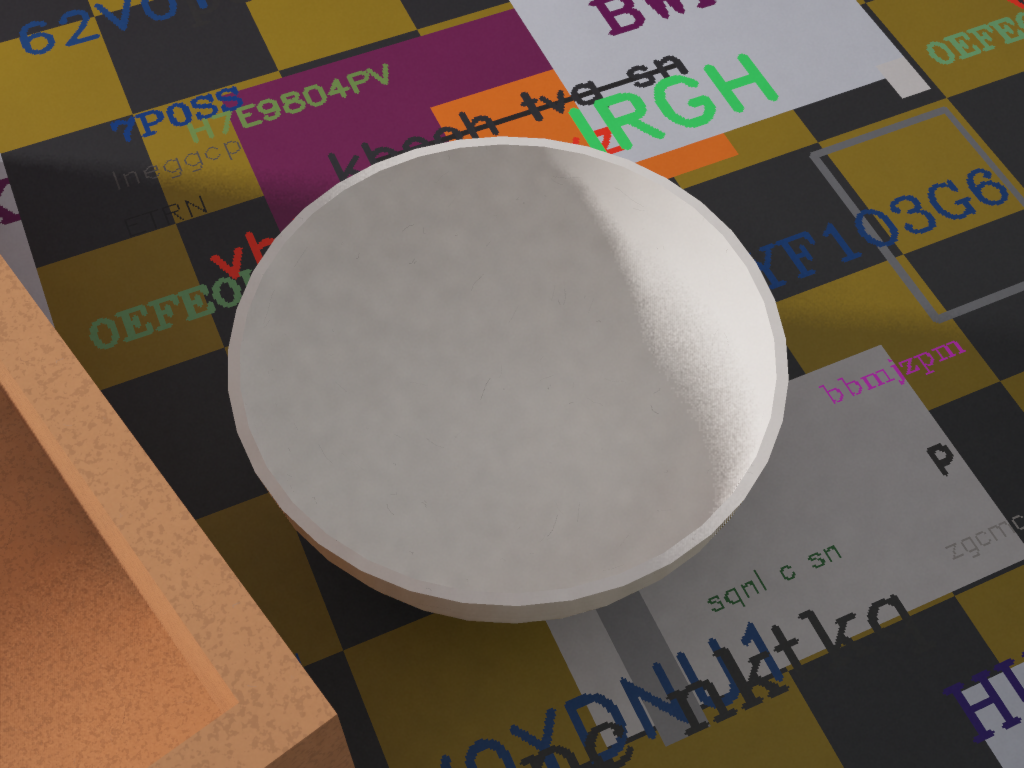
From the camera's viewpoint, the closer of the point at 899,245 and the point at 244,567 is the point at 244,567.
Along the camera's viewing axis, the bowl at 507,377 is 0.38 m out.
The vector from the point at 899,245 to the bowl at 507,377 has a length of 0.14 m.
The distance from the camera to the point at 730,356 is 0.35 m.
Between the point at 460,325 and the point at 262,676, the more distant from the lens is the point at 460,325.
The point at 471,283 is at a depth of 0.38 m.
